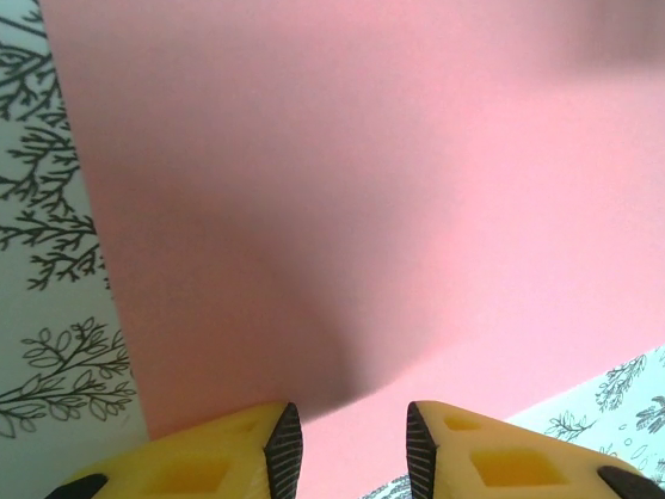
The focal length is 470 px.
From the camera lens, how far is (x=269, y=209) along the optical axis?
0.079m

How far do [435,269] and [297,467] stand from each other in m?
0.050

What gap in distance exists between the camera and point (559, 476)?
0.063m

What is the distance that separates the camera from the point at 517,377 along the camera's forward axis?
0.421ft

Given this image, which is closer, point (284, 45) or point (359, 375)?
point (284, 45)

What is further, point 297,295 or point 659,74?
point 659,74

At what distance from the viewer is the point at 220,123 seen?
0.071 m

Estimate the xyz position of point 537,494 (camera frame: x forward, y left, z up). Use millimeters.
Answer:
(58, -26, -31)

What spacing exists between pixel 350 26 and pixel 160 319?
57mm

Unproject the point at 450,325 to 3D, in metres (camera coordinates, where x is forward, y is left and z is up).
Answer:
(0.109, -0.028, -0.018)

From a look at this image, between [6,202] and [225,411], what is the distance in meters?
0.049

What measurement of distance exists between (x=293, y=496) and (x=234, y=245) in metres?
0.054

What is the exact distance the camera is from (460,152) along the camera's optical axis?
9.6 centimetres

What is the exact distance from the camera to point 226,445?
7.2cm

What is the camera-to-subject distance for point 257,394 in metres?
0.088

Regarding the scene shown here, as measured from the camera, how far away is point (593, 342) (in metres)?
0.144

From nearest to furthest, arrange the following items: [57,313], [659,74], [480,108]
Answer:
[57,313] → [480,108] → [659,74]

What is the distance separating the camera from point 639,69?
0.388 ft

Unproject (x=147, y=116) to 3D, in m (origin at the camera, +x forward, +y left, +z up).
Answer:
(0.066, 0.026, 0.019)

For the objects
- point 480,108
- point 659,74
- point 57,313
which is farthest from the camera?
point 659,74

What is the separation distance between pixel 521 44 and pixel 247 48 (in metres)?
0.060

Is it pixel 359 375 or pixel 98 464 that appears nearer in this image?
pixel 98 464

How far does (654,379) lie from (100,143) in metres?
0.203
